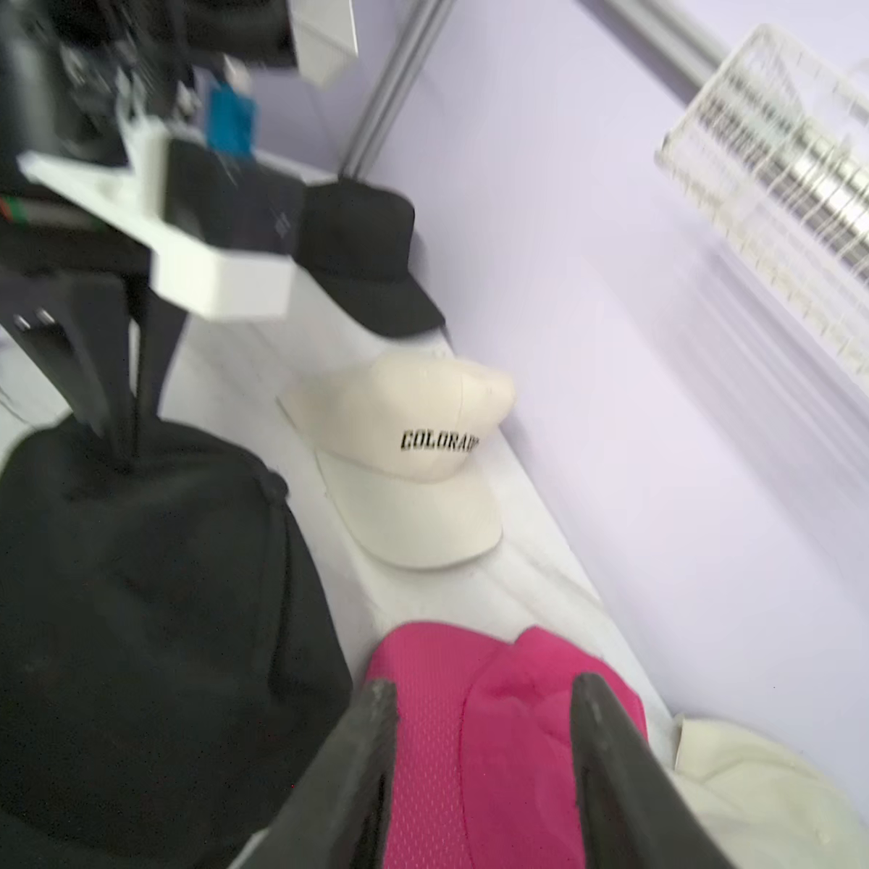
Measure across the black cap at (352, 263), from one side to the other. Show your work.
Physical size ≈ 12.9 cm
Edge pixels: (311, 275), (410, 248)
Apparent size = √((410 − 311)² + (275 − 248)²) = 103 px
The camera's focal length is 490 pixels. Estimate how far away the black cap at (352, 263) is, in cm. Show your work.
Depth = focal length × physical size ÷ apparent size = 490 × 12.9 ÷ 103 = 61.4 cm
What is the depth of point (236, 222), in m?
0.143
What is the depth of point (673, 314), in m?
0.493
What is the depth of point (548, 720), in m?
0.340
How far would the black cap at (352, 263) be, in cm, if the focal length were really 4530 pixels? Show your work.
Depth = focal length × physical size ÷ apparent size = 4530 × 12.9 ÷ 103 = 567.3 cm
